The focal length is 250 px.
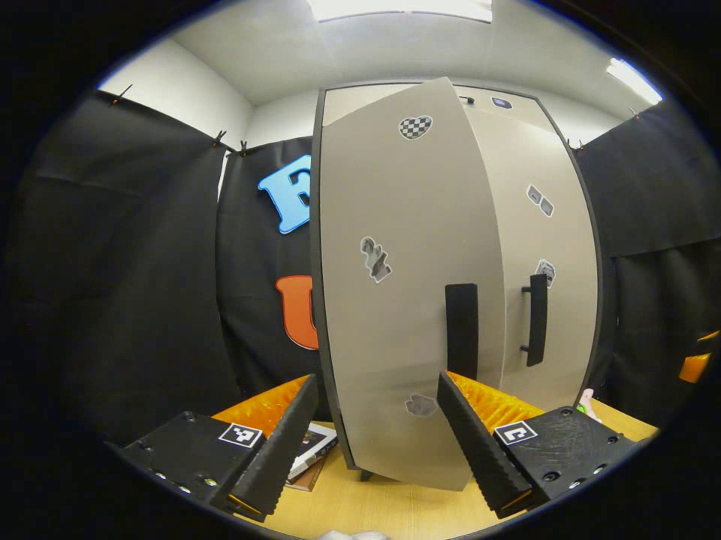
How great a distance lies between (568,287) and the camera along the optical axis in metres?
0.243

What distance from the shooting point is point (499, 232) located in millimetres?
220

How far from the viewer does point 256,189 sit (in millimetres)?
893

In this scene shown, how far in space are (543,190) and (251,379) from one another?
43.07 inches

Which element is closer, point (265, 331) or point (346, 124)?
point (346, 124)

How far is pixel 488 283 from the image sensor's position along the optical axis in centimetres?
22.2

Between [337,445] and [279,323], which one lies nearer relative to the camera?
[337,445]

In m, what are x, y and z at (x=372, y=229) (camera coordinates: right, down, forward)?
(0.015, -0.058, 0.297)

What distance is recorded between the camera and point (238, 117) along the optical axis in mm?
1216

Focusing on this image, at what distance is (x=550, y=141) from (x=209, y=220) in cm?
106.0

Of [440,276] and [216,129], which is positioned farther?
[216,129]

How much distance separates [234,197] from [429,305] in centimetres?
95.1

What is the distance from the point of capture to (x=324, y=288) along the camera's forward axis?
33.7 cm

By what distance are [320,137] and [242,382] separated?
985 millimetres

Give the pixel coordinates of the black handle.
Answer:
[461,331]

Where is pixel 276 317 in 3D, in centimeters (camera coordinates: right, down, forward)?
(-31.2, 19.7, 83.4)

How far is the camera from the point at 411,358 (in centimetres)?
26.6

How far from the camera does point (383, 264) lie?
0.945 ft
